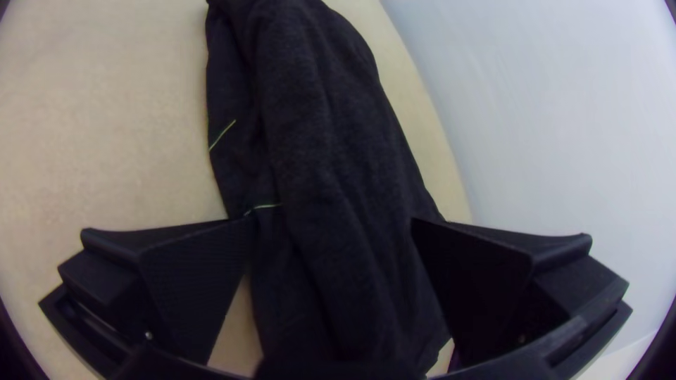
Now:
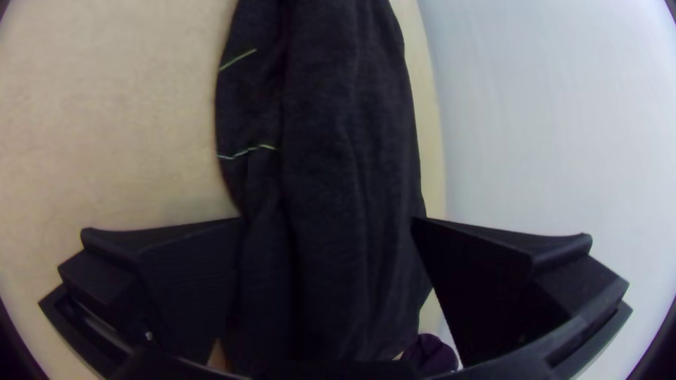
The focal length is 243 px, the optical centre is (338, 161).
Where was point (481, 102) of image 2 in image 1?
[468, 77]
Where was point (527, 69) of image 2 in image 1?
[502, 31]
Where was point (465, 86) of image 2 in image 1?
[449, 66]
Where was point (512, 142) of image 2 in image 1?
[510, 106]
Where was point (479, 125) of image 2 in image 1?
[473, 100]
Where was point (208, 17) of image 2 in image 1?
[185, 103]
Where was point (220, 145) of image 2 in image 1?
[232, 211]
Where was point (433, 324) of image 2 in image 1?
hidden
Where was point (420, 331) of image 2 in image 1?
hidden
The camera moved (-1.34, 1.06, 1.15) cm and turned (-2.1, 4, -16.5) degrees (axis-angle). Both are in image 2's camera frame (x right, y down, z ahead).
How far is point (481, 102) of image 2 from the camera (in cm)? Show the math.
Same point in image 1: (468, 77)
Lens distortion: too large to triangulate
Depth by eye ≈ 36.7 cm
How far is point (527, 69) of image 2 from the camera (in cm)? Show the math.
Same point in image 1: (502, 31)
Lens distortion: too large to triangulate
Depth by eye ≈ 30.2 cm
